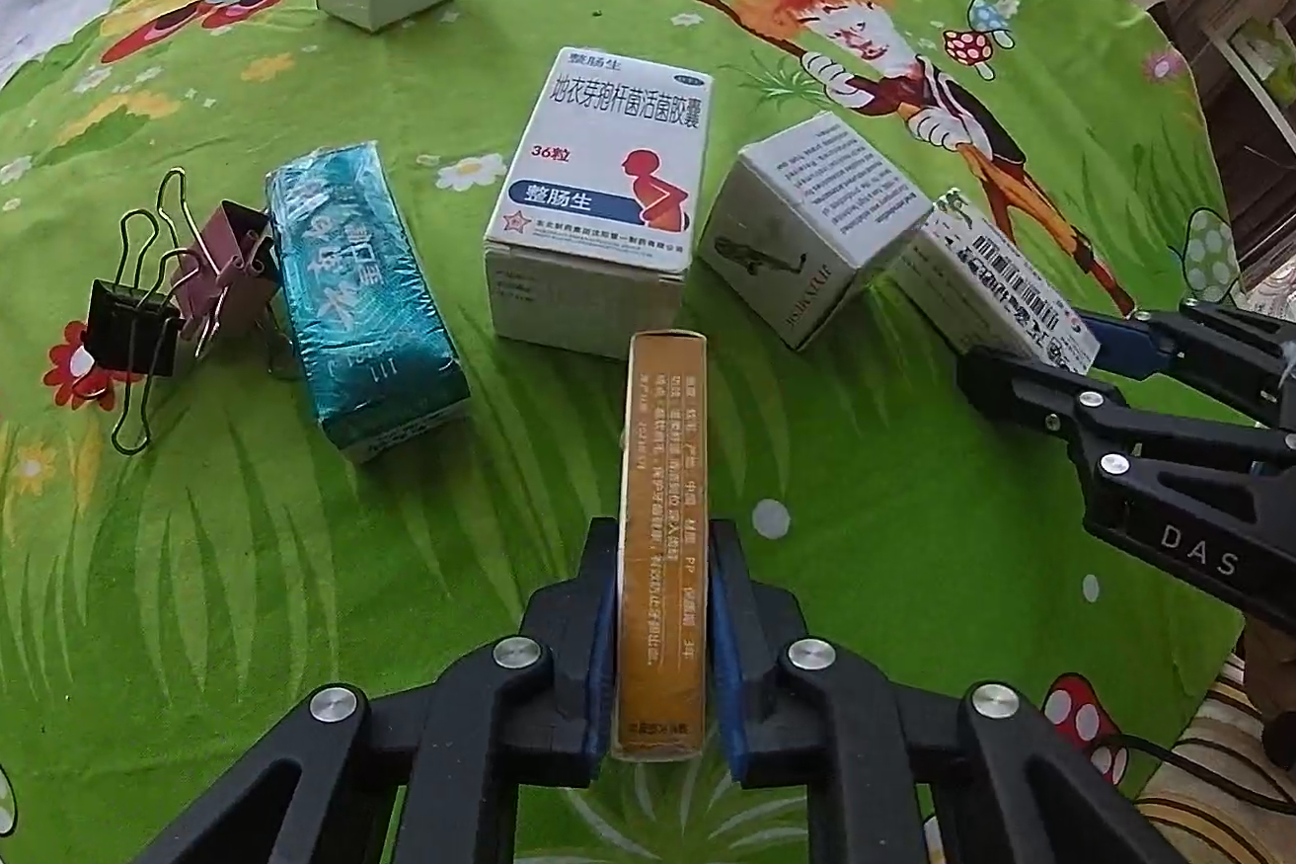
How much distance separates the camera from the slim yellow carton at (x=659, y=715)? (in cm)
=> Approximately 8.9 cm.
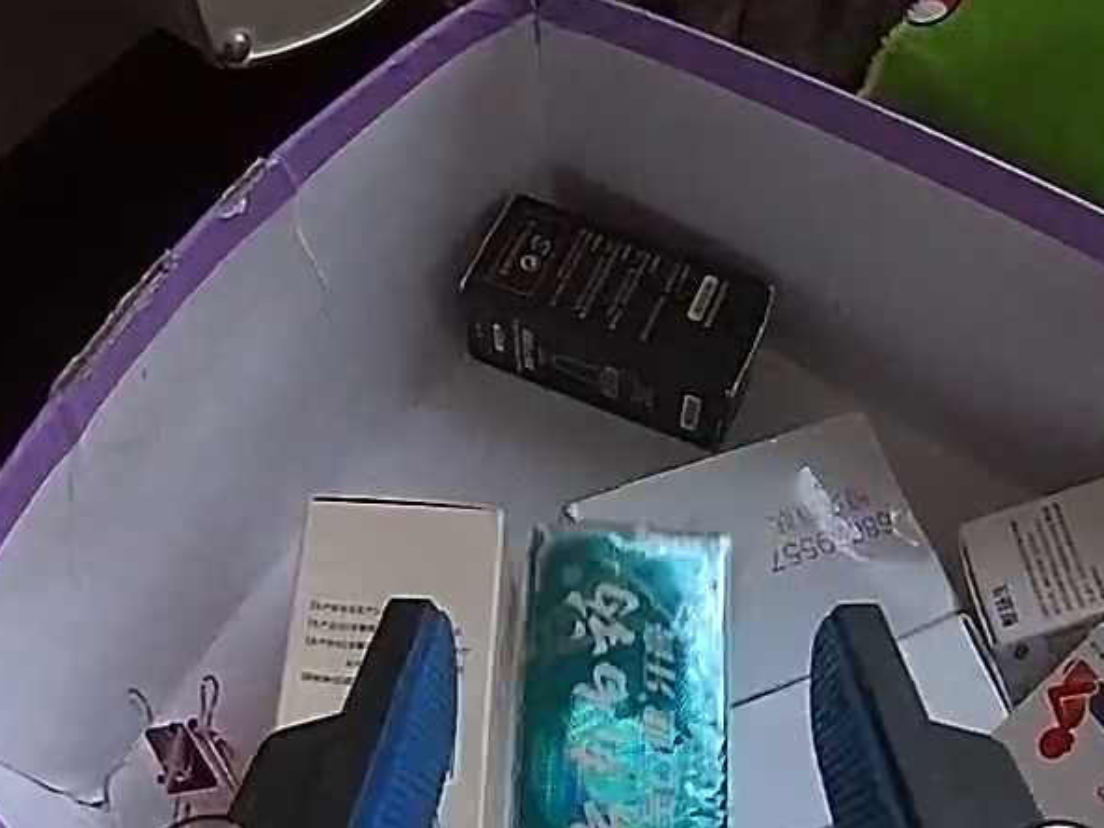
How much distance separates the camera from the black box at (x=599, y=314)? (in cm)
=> Approximately 32.3 cm.
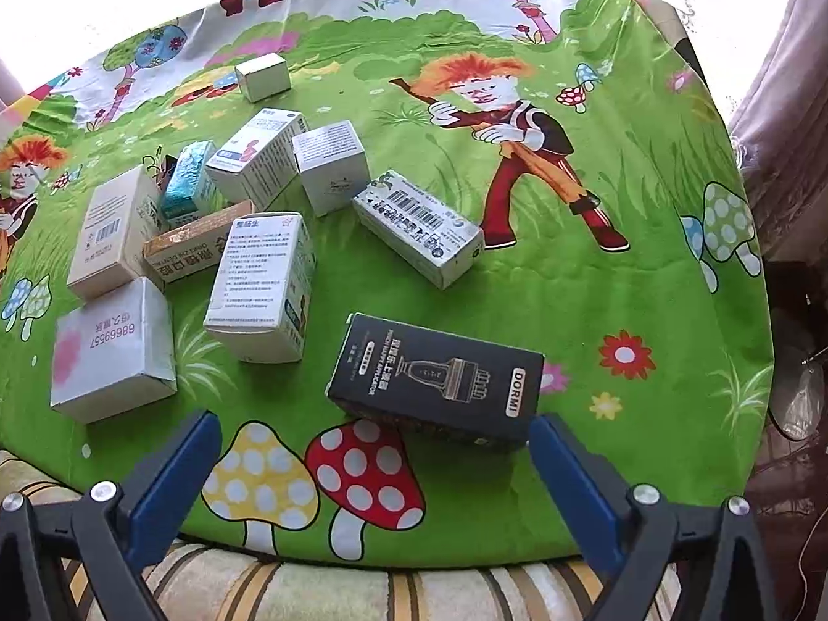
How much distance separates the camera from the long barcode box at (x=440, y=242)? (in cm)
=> Approximately 18.8 cm.
